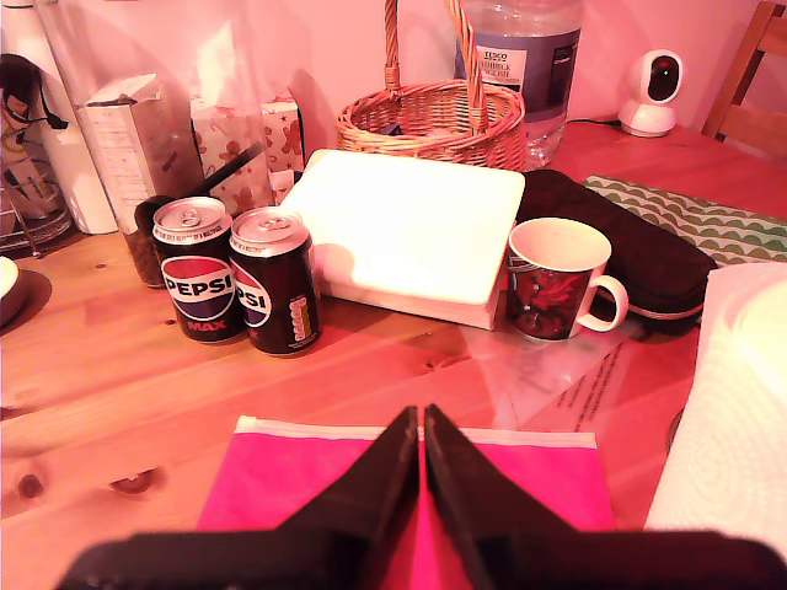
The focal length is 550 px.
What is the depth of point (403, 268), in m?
0.458
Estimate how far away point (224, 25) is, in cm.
59.4
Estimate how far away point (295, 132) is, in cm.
60.2
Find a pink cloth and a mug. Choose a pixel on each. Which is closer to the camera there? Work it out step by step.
Pink cloth: pixel (272, 473), depth ~ 36.5 cm
Mug: pixel (558, 257), depth ~ 47.1 cm
Depths: 36.5 < 47.1
Answer: pink cloth
